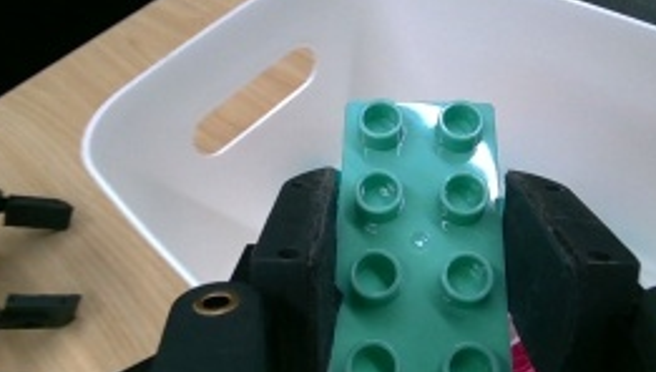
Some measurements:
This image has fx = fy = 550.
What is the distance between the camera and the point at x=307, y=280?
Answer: Approximately 7.5 centimetres
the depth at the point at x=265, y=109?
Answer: Approximately 44.4 centimetres
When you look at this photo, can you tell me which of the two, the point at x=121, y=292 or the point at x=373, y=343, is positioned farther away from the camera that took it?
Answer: The point at x=121, y=292
